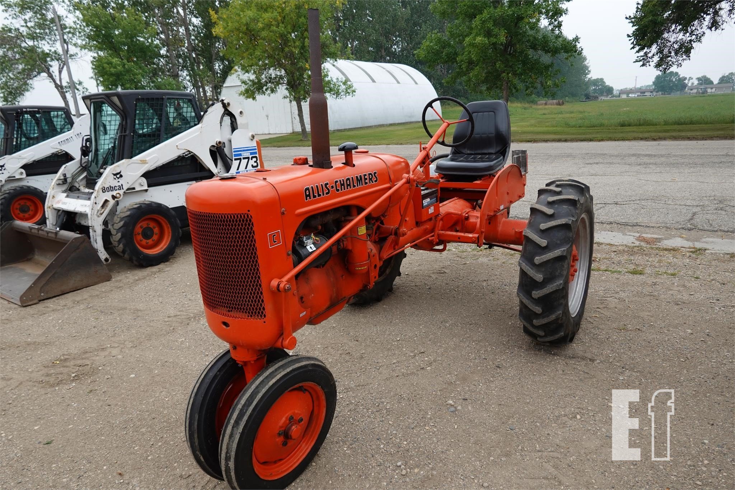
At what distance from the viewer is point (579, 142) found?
15602 millimetres

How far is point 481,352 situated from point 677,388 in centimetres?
126

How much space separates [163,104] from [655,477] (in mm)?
7020

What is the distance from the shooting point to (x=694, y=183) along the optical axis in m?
8.63

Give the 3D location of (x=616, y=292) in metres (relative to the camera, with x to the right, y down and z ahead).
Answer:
(2.31, 0.44, 4.61)

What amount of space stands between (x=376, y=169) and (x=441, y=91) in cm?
5507

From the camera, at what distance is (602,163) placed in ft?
36.9

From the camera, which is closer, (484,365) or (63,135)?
(484,365)

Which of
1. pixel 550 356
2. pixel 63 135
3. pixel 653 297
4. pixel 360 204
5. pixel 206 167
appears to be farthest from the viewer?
pixel 63 135

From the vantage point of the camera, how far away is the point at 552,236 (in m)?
3.45

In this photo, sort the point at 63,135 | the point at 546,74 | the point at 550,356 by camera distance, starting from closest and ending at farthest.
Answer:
the point at 550,356 → the point at 63,135 → the point at 546,74

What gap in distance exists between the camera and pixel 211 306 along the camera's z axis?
255 centimetres

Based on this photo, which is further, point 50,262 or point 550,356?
point 50,262

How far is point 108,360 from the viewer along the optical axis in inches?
160

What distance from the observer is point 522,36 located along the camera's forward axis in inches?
685

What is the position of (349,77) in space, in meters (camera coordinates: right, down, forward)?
(-1.16, -10.94, 32.38)

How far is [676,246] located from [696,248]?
192 millimetres

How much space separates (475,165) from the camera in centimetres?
450

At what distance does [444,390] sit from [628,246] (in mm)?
3722

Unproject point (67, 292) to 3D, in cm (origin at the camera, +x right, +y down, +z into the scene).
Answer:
(-346, 55, 573)

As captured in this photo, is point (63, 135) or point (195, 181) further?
point (63, 135)

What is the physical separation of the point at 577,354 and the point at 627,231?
3.50 metres

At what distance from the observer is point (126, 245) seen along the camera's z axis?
6293 millimetres
